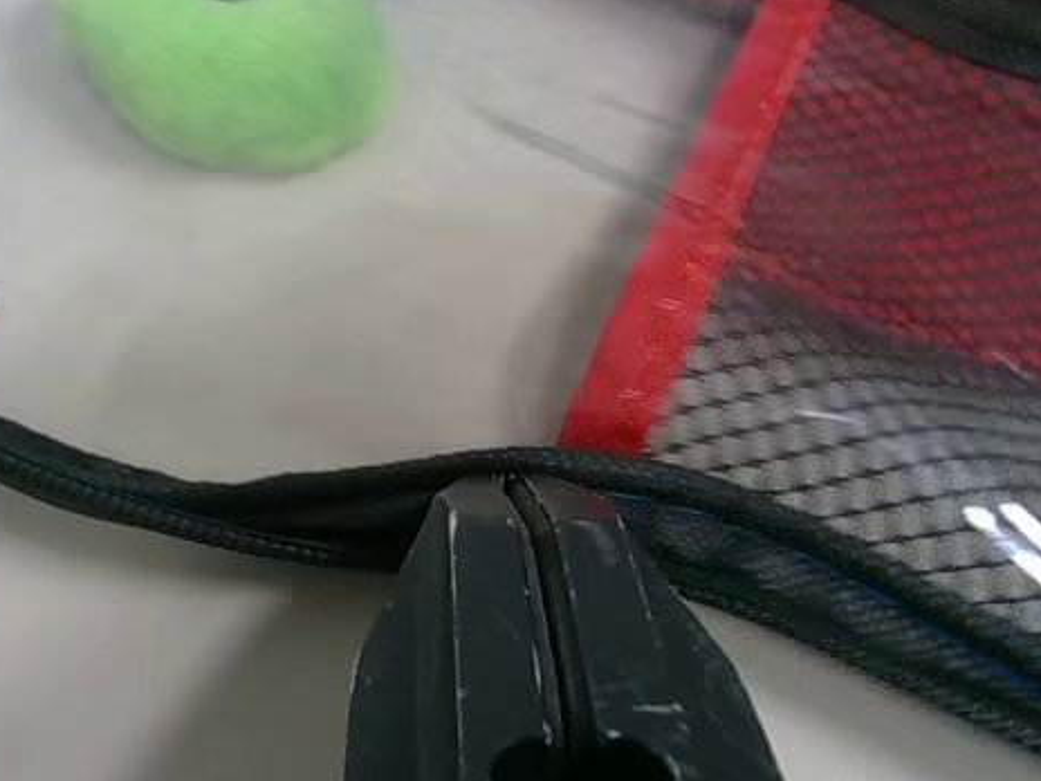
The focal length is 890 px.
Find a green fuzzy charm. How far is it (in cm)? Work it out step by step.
Position in the image: (214, 3)
Opposite edges: (63, 29), (382, 29)
Apparent span = 382 - 63 = 319 px
Physical span ~ 5.1 cm
Distance from the camera = focal length * physical span / apparent span = 890 * 5.1 / 319 = 14.2 cm
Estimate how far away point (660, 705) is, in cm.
6.1
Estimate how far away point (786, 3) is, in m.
0.138
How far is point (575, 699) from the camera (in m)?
0.061
